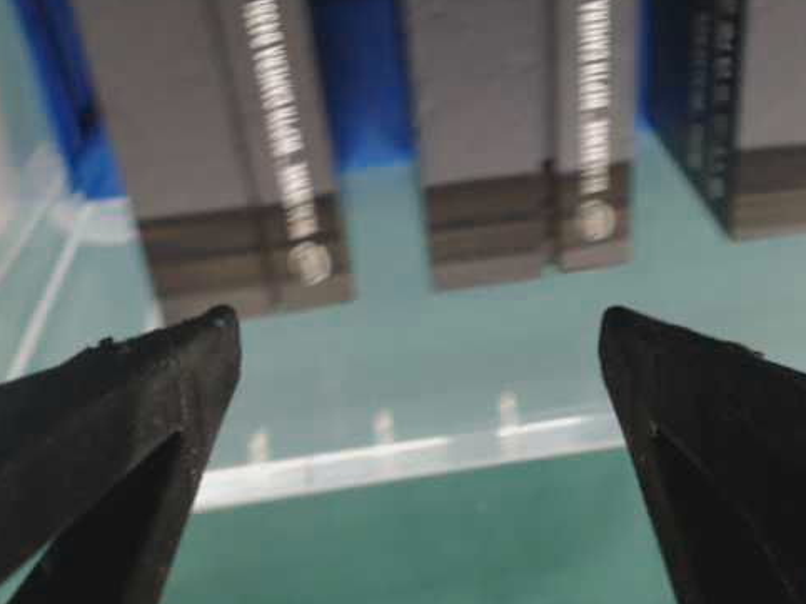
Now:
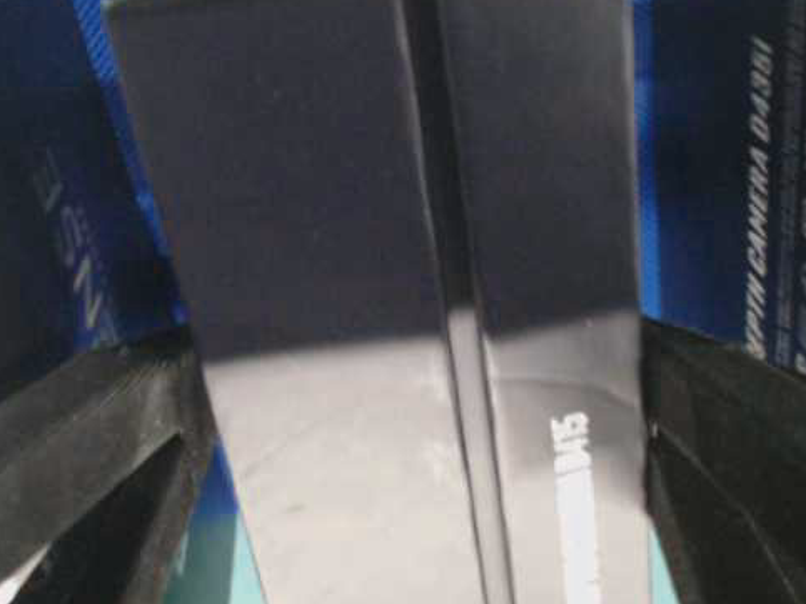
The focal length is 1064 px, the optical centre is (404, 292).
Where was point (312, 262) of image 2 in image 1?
out of view
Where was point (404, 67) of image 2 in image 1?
out of view
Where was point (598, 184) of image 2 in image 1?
out of view
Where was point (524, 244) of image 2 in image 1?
out of view
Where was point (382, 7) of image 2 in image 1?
out of view
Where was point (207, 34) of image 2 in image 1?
out of view
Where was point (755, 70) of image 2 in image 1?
out of view
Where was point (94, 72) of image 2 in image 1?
out of view
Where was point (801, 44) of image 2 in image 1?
out of view
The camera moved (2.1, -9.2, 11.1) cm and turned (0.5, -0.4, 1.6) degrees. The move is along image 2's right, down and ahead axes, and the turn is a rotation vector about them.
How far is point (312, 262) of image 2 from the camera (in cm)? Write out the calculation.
In image 1: out of view, so can't triangulate
Depth by eye ≈ 12.3 cm
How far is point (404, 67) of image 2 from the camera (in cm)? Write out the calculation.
In image 1: out of view, so can't triangulate
Depth by eye ≈ 11.1 cm
